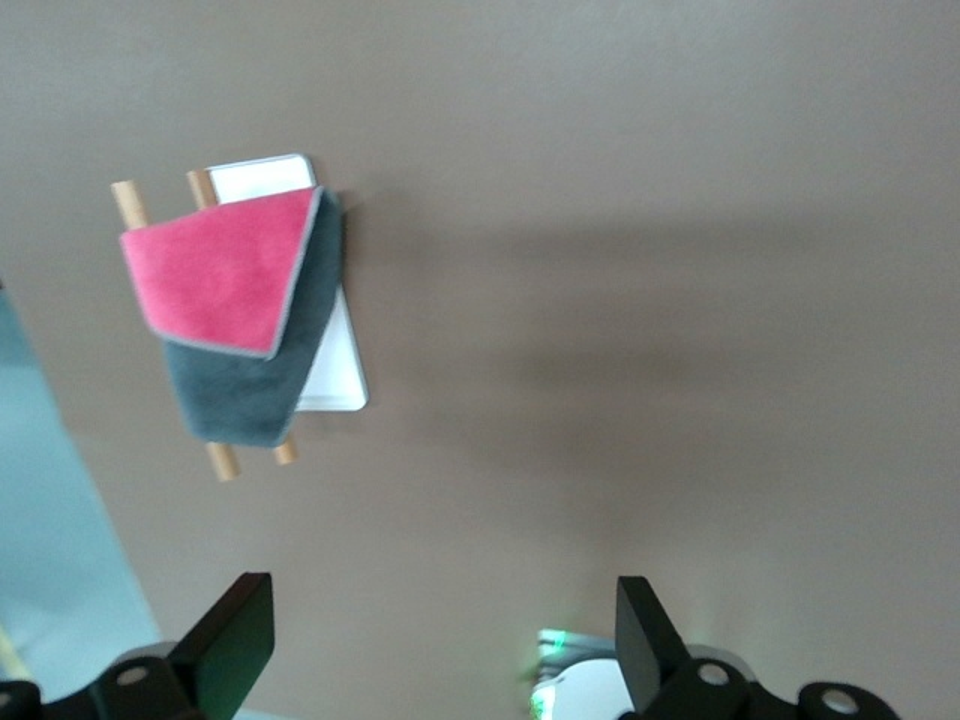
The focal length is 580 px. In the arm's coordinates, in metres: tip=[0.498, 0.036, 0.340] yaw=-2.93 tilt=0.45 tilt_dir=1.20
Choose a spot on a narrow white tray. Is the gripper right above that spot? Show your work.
Narrow white tray: at (335, 386)
Where the gripper would land: (581, 255)
Error right in the picture ≈ -0.235 m
Error up in the picture ≈ -0.143 m
Picture right, in the arm's axes = (cos(yaw), sin(yaw)) = (cos(-2.93), sin(-2.93)) = (-0.978, -0.210)
Picture up, in the arm's axes = (-sin(yaw), cos(yaw)) = (0.210, -0.978)
Move = error right · picture right + error up · picture up = -0.235 · (-0.978, -0.210) + (-0.143) · (0.210, -0.978) = (0.200, 0.189) m
Target = tip + move = (0.498, 0.036) + (0.200, 0.189) = (0.698, 0.225) m
Distance to move = √(0.200² + 0.189²) = 0.275 m
Lined up (within 0.02 m)? 0.275 ≥ 0.02, so no
